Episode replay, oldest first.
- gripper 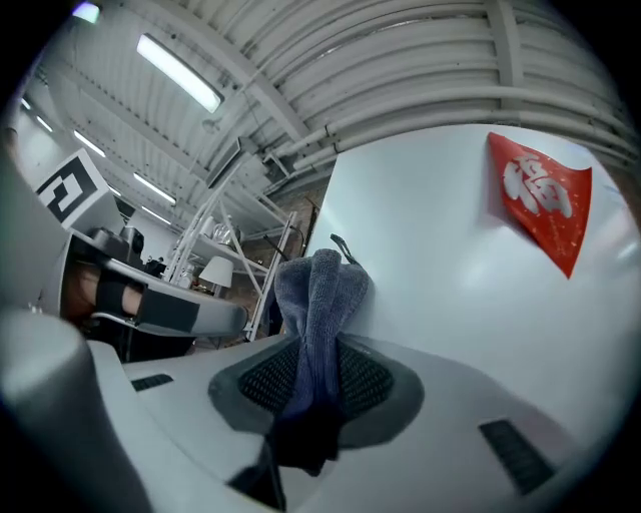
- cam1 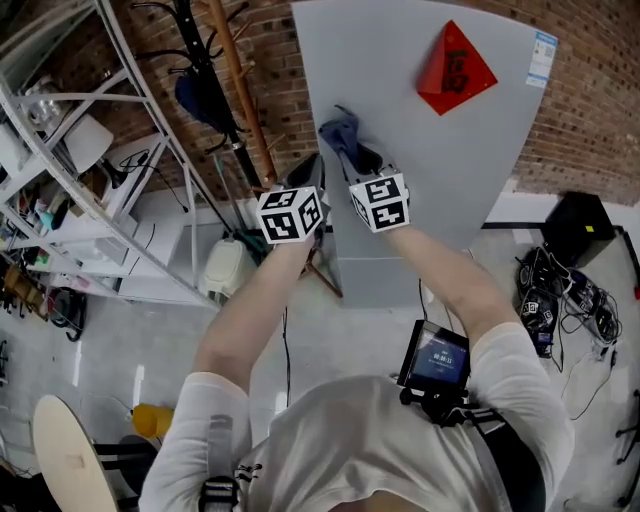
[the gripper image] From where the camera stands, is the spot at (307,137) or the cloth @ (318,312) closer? The cloth @ (318,312).
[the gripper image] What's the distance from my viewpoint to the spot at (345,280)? 0.106 metres.
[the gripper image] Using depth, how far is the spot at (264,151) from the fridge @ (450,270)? 2.142 metres.
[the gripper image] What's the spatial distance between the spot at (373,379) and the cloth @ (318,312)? 0.050 metres.
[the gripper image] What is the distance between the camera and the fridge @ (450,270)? 0.098 metres.
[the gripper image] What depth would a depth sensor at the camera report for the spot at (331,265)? 0.102 metres.
